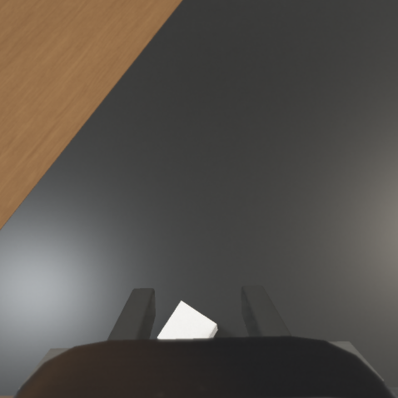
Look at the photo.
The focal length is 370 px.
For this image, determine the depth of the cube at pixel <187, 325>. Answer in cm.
Maybe 19.6 cm.
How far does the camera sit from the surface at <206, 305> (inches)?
About 8.8 in from the camera.
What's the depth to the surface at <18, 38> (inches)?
53.7 in.
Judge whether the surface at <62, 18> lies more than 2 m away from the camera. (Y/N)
N
